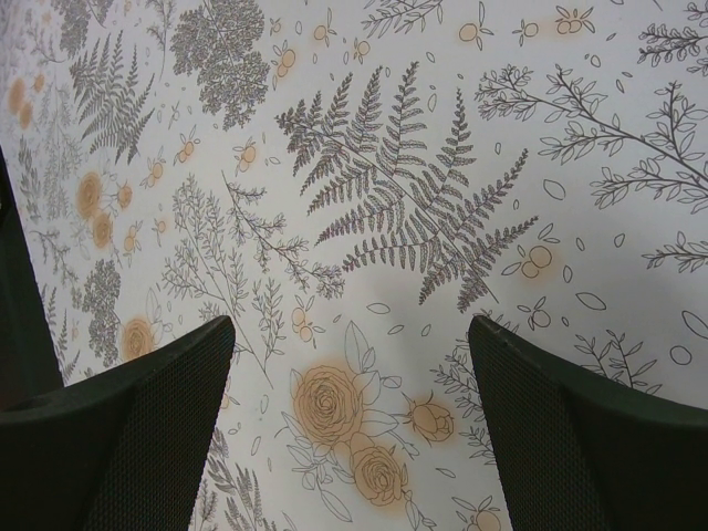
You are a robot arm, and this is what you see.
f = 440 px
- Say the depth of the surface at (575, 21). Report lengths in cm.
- 16.9 cm
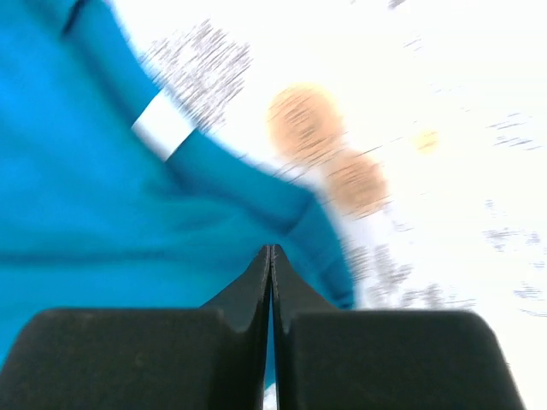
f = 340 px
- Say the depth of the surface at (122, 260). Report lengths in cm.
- 17.6 cm
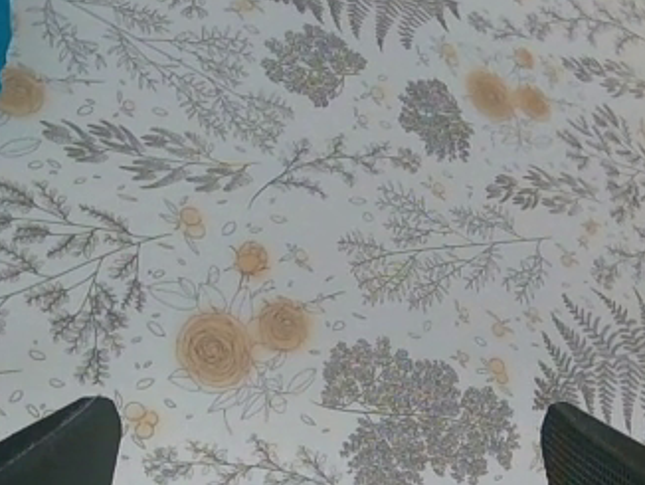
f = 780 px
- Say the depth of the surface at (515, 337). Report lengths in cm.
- 47.9 cm
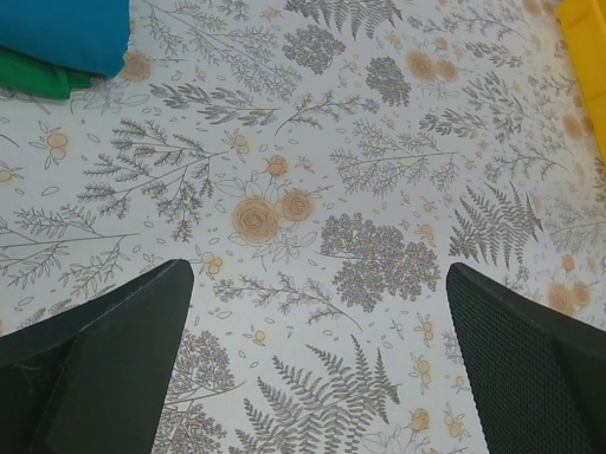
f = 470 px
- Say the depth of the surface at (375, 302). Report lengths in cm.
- 41.1 cm
